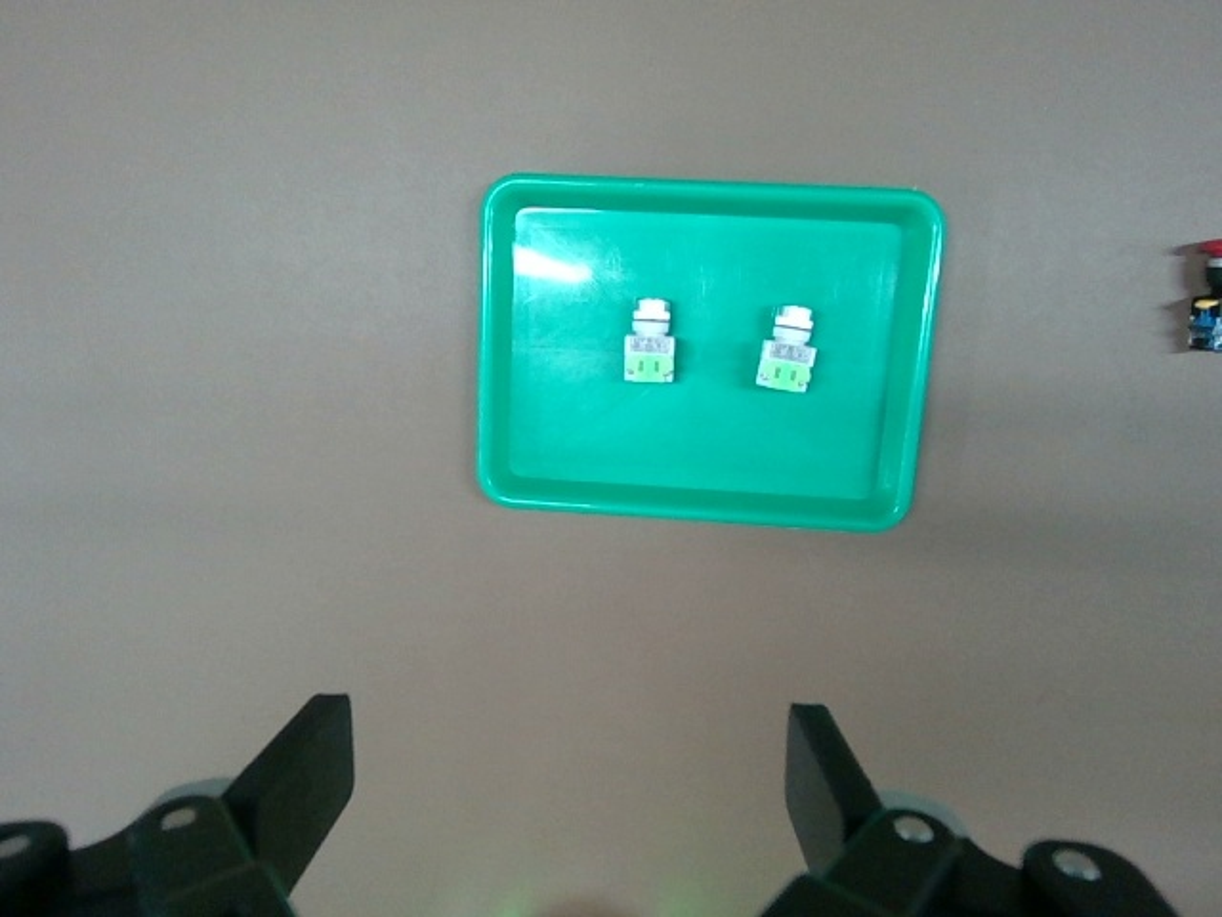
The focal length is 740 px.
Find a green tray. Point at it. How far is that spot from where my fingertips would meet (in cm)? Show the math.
Where the fingertips would meet: pixel (570, 746), depth ≈ 16.4 cm
Green tray: pixel (715, 447), depth ≈ 59.3 cm
Forward = object depth - fingertip depth = 59.3 - 16.4 = 42.9 cm
Right of the fingertips ≈ 8.9 cm
Down from the fingertips ≈ -7.7 cm
Distance = √(forward² + right² + down²) = √(42.9² + 8.9² + (-7.7)²) = 44.5 cm
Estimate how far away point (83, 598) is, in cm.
66.0
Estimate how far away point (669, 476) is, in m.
0.600
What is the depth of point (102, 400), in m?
0.622
